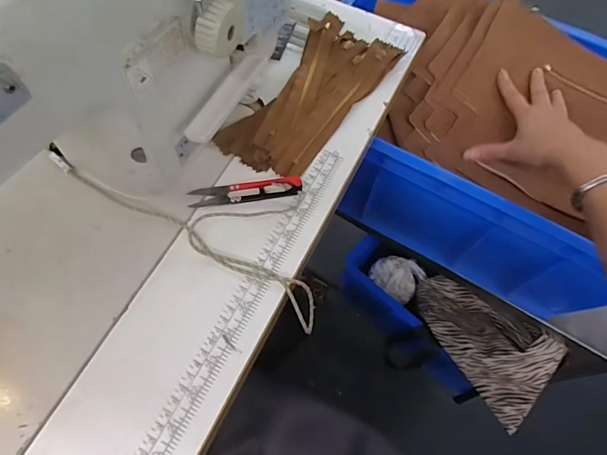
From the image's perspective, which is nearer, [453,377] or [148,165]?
[148,165]

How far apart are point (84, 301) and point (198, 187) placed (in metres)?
0.142

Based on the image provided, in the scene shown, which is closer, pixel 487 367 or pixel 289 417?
pixel 289 417

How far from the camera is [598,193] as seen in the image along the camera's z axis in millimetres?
396

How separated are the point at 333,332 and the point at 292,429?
0.600m

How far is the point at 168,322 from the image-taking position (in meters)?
0.347

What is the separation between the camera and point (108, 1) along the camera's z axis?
0.812 feet

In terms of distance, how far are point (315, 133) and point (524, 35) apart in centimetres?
35.8

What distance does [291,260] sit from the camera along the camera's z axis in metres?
0.375

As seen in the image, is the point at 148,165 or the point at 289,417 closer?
the point at 148,165

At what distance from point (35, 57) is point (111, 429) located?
256mm

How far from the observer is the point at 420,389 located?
42.59 inches

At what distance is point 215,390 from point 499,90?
0.499m

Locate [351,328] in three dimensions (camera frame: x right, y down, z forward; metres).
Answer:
(0.130, 0.276, 1.161)

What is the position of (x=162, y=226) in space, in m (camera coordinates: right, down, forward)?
(-0.129, -0.001, 0.381)

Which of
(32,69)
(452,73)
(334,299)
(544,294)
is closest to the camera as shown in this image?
(32,69)

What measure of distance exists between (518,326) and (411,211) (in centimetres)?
33.5

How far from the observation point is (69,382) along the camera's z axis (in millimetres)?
322

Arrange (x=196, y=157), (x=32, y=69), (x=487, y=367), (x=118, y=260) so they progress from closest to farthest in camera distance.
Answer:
(x=32, y=69)
(x=118, y=260)
(x=196, y=157)
(x=487, y=367)

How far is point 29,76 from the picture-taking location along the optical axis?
0.216 meters

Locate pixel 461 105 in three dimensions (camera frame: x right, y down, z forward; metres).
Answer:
(0.201, -0.156, 0.542)

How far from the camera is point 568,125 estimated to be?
1.643 ft

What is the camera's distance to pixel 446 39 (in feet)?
1.804
